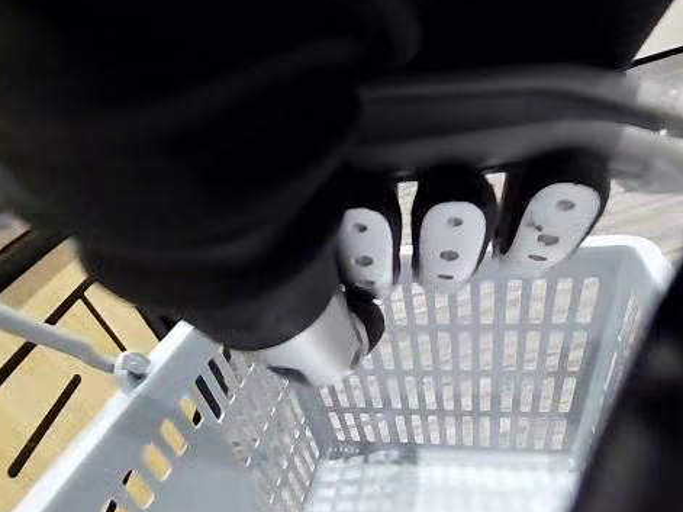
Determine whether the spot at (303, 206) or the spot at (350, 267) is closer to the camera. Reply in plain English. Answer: In the depth comparison of the spot at (303, 206) and the spot at (350, 267), the closer one is the spot at (303, 206).
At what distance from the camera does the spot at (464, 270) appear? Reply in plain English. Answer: Measured from the camera, the spot at (464, 270) is 10 cm away.
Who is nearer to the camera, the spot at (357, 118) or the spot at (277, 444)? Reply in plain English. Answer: For the spot at (357, 118) versus the spot at (277, 444), closer to the camera is the spot at (357, 118).
